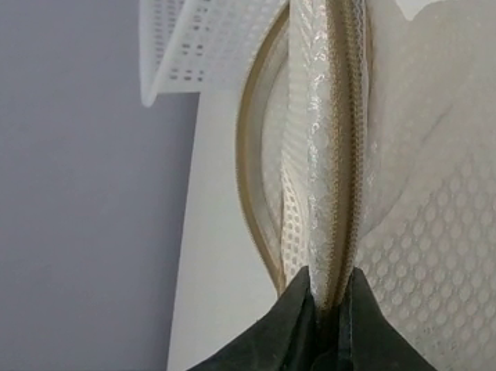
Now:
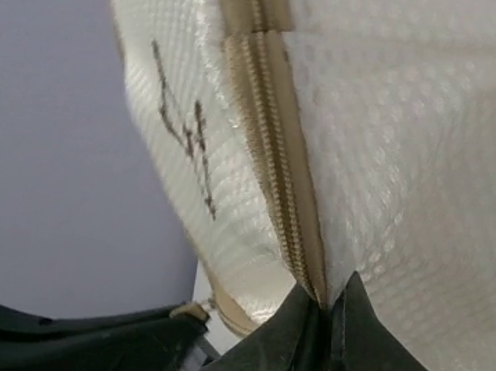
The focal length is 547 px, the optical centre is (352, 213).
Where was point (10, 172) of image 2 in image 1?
out of view
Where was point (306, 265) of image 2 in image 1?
moved
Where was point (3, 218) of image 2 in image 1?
out of view
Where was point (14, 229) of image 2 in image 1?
out of view
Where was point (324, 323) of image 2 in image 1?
on the gripper
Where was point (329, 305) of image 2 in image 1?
on the gripper
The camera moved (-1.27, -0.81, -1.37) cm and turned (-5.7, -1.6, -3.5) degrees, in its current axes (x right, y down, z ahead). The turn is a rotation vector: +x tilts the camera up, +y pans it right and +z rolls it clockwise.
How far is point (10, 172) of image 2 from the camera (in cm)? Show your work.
Match in image 1: out of view, so can't triangulate
Estimated depth ≈ 66.0 cm
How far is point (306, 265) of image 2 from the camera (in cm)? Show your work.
Match in image 1: it moved, so can't triangulate
Estimated depth ≈ 11.6 cm
